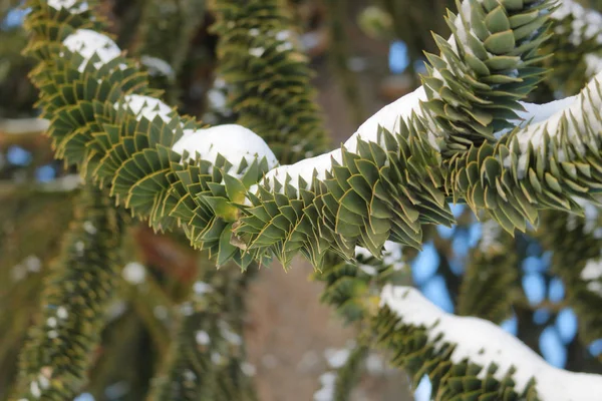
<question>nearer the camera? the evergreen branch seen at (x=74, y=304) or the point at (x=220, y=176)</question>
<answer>The point at (x=220, y=176).</answer>
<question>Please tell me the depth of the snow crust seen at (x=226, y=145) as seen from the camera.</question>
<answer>76.0 centimeters.</answer>
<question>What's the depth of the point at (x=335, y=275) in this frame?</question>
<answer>93.4 centimeters.</answer>
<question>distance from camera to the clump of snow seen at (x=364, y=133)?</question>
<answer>72.0 centimeters.</answer>
